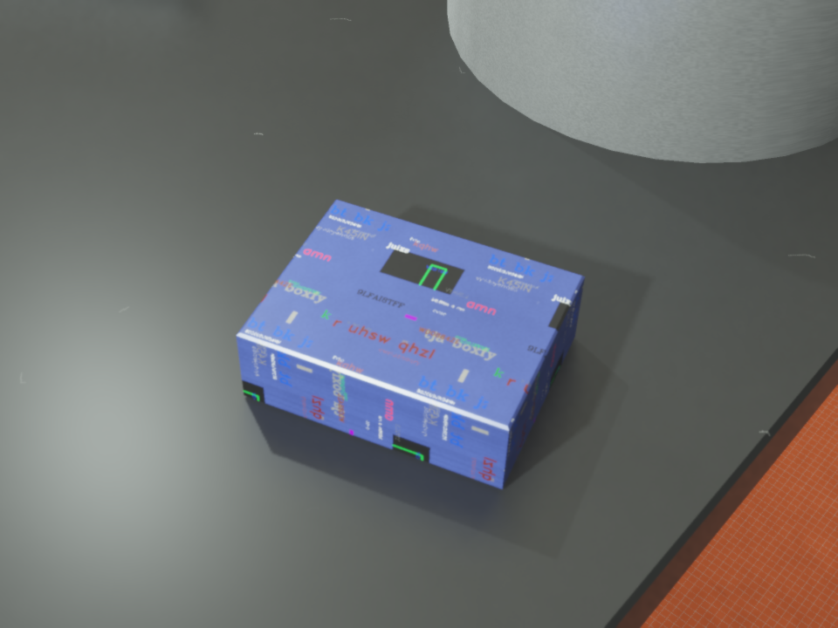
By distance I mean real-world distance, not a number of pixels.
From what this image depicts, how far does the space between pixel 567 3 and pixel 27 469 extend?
24.1 centimetres

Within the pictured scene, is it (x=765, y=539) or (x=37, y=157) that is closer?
(x=37, y=157)

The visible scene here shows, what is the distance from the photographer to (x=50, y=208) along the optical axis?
1.472 ft

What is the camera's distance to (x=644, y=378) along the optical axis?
399 millimetres

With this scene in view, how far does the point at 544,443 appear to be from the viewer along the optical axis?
0.380 m

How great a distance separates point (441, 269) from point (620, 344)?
0.066 m

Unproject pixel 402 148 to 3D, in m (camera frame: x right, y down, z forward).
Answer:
(-0.006, -0.063, 0.476)

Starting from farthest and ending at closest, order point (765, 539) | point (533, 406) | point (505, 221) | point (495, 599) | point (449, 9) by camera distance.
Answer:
point (765, 539)
point (449, 9)
point (505, 221)
point (533, 406)
point (495, 599)

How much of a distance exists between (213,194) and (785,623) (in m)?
0.973

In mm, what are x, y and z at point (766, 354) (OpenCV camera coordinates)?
(113, 13, 407)

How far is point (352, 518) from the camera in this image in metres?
0.360

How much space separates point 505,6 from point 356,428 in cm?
18.2

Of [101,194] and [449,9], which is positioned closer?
[101,194]

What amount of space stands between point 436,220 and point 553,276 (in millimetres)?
73

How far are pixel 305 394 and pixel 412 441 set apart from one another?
0.116 feet

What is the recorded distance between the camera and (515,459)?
37.3 cm

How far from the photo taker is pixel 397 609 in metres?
0.340

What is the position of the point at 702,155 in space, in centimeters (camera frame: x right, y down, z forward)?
(10.7, -6.0, 47.1)

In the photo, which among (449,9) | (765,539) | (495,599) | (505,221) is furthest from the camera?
(765,539)

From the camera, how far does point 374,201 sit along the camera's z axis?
0.455 metres

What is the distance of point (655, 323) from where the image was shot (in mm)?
416

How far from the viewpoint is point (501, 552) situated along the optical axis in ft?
1.160
